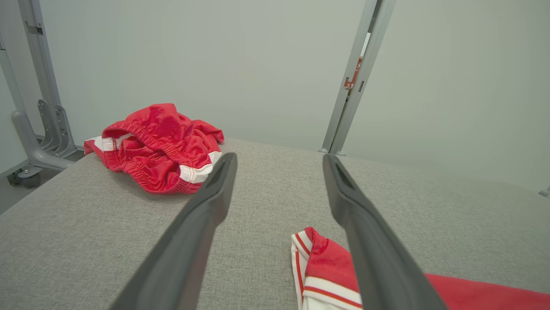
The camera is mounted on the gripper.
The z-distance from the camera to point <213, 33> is 63cm.
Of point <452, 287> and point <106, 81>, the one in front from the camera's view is point <452, 287>.
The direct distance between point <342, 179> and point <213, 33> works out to 69cm.
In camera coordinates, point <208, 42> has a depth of 64cm.
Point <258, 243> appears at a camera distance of 25cm.
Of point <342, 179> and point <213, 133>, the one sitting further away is point <213, 133>.
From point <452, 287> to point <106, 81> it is 99cm.
